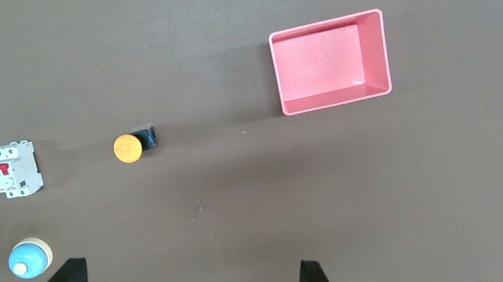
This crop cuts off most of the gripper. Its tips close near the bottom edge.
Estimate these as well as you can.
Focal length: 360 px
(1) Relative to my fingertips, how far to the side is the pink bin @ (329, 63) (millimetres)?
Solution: right: 172 mm
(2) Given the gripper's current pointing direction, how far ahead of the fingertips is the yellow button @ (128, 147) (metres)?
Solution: 0.320 m
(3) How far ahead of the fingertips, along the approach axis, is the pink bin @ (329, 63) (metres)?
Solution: 0.378 m
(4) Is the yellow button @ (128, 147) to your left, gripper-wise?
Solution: yes
